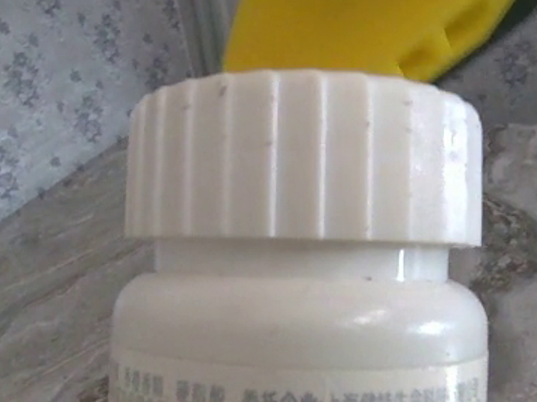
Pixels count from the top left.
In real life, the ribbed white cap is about 4 cm long.
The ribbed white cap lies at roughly 5 cm from the camera.
